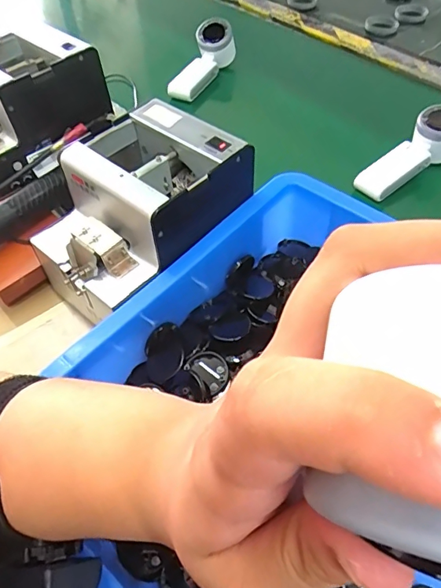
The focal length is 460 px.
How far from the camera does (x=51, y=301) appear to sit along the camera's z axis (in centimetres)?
48.9

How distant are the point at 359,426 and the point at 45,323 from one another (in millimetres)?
447

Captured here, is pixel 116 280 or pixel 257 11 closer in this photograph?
pixel 116 280

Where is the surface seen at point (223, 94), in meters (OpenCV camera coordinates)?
(0.005, -0.353, 0.810)

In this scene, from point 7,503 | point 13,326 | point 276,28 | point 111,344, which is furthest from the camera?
point 276,28

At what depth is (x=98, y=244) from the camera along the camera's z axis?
399 millimetres

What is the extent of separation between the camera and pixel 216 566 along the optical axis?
5.37 inches

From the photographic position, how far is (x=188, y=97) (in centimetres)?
71.6

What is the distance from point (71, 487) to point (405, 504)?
16.1 cm

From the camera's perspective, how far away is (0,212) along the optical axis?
0.471 m

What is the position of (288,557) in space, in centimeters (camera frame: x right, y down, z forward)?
(1.8, 7.0, 12.2)

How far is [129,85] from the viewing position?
2.558 feet

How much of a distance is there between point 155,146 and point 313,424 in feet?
1.436

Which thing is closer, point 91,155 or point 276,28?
point 91,155

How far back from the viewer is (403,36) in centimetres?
84.4

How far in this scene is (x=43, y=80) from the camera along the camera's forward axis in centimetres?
49.8

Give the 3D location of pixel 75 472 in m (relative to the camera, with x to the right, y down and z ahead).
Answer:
(-0.063, 0.077, 0.198)

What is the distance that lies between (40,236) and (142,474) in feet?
1.041

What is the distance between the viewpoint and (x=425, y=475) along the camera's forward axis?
0.224 feet

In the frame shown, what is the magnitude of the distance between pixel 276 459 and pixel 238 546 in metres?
0.060

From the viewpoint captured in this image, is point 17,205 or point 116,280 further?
point 17,205

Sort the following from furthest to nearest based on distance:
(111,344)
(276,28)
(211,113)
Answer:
(276,28) → (211,113) → (111,344)
